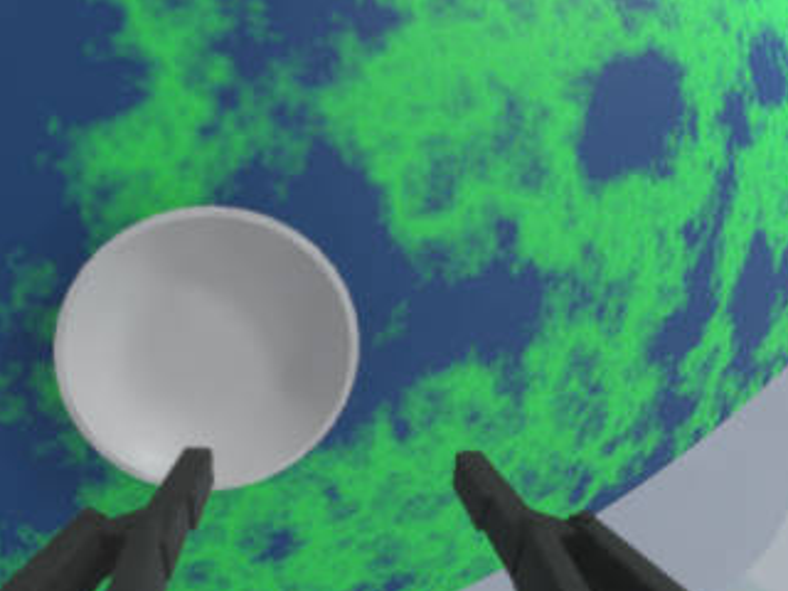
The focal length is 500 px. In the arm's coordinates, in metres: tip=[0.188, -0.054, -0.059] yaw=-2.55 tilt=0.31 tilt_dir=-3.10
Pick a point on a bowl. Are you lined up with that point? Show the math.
Bowl: at (205, 345)
Going straight down, the gripper lands at: (308, 419)
Gap right in the image ~ -0.037 m
Gap up in the image ~ 0.028 m
Image right, in the arm's axes = (cos(yaw), sin(yaw)) = (cos(-2.55), sin(-2.55)) = (-0.830, -0.558)
Image up, in the arm's axes = (-sin(yaw), cos(yaw)) = (0.558, -0.830)
Move = gap right * image right + gap up * image up = -0.037 * (-0.830, -0.558) + 0.028 * (0.558, -0.830) = (0.046, -0.003) m
Target = tip + move = (0.188, -0.054) + (0.046, -0.003) = (0.234, -0.057) m
Length of the move = sqrt(0.046**2 + (-0.003)**2) = 0.046 m
Lined up (within 0.02 m)? 0.046 >= 0.02, so no
